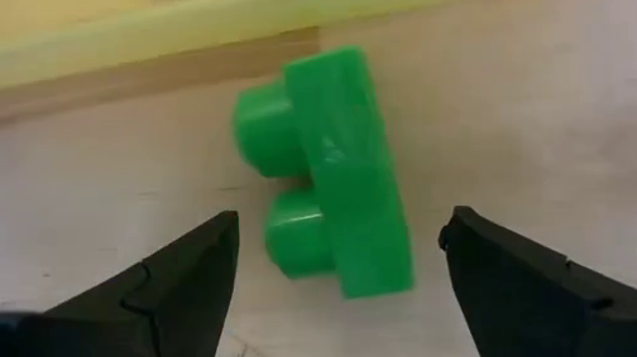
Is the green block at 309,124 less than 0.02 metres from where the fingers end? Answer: No
